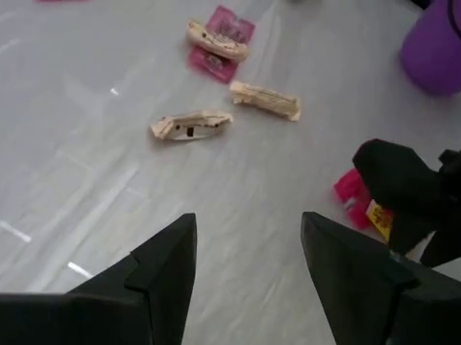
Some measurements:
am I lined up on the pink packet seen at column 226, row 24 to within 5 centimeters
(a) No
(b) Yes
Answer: a
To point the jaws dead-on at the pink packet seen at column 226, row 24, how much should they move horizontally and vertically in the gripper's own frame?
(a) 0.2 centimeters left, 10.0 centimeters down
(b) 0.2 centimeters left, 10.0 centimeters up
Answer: b
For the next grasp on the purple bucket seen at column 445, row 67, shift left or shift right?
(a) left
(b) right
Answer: b
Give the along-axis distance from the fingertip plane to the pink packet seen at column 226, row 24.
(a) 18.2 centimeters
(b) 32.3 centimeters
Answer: b
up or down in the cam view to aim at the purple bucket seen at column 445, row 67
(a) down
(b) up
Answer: b
